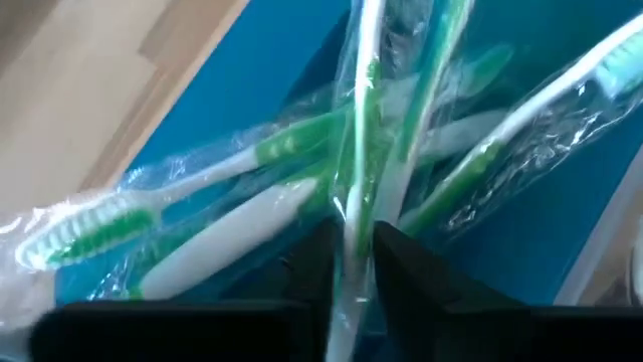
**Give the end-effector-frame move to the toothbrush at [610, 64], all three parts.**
81 mm right, 56 mm up and 13 mm forward, gripper frame.

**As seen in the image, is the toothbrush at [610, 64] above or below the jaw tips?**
The toothbrush at [610, 64] appears above the jaw tips in the image.

